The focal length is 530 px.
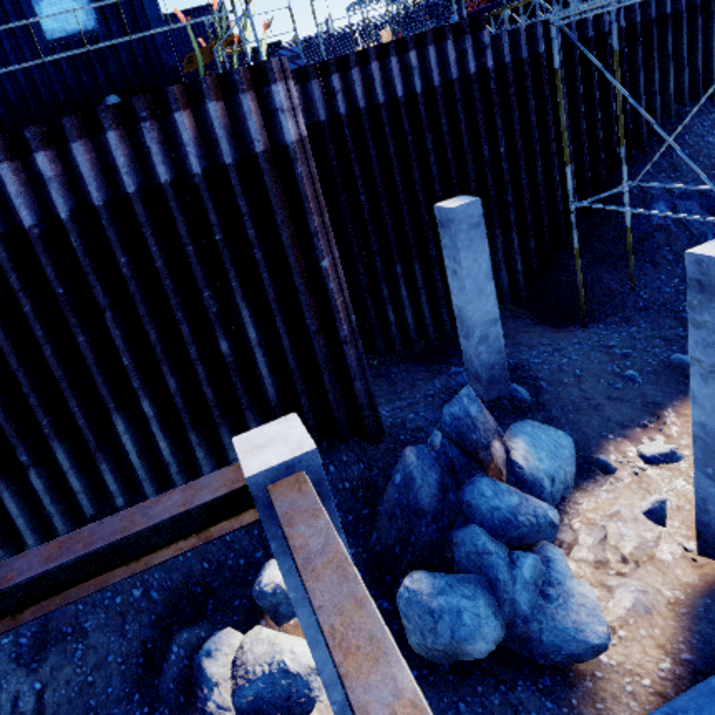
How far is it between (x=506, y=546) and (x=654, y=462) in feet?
10.9

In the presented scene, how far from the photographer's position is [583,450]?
1022 centimetres

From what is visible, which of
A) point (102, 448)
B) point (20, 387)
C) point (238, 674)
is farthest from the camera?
point (102, 448)

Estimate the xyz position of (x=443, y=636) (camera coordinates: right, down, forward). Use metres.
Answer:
(0.97, 3.29, 7.07)

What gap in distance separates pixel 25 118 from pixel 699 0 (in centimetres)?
1700

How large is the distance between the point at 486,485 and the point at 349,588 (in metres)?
5.25

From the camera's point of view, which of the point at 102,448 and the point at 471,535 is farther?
the point at 102,448

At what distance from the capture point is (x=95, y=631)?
8.06m

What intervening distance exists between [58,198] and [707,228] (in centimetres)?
1506

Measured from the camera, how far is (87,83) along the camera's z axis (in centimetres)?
835

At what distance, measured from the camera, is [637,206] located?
15088 mm

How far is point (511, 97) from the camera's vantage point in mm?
13306

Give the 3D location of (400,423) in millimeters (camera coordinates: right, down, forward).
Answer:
(811, 1296, 11418)

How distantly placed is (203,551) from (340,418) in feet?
10.5

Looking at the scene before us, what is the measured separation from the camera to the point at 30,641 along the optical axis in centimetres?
791

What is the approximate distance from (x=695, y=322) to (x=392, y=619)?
544cm

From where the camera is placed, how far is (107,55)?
8304 millimetres

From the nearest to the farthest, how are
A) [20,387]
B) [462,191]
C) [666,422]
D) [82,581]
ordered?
[82,581]
[20,387]
[666,422]
[462,191]

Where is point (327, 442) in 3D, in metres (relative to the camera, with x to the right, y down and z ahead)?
(-0.61, 1.51, 10.09)

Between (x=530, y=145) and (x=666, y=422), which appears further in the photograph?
(x=530, y=145)

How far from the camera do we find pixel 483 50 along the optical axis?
12.6m

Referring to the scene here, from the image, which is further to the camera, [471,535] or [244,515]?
[471,535]

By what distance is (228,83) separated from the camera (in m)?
7.19
